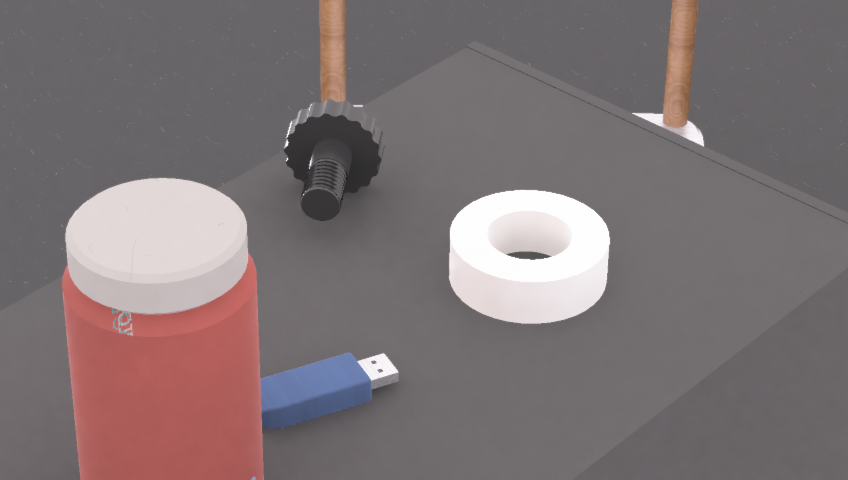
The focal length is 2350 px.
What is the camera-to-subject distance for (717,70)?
11.769ft

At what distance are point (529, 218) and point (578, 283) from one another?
43 millimetres

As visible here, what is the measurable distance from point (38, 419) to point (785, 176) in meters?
2.622

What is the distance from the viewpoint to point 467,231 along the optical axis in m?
0.877

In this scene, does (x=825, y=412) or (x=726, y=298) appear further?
(x=825, y=412)

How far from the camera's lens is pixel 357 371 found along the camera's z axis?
0.822 metres

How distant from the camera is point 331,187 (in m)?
0.889

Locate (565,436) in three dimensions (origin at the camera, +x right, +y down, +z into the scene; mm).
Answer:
(49, 68, 810)

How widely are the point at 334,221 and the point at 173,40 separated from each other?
276.6cm

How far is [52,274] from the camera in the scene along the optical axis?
10.288ft

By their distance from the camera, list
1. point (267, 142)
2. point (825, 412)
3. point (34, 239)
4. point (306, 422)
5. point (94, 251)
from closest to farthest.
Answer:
point (94, 251) → point (306, 422) → point (825, 412) → point (34, 239) → point (267, 142)

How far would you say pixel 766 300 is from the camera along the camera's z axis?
87.6 cm

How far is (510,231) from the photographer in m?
0.893

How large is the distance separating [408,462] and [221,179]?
254.9 centimetres

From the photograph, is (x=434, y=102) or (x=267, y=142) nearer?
(x=434, y=102)

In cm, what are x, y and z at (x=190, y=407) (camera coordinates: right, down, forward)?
(-7.2, 5.1, 72.0)

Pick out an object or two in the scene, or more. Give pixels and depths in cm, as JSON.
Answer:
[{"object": "jar", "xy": [163, 335], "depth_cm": 70.3}]

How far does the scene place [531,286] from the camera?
0.853 m
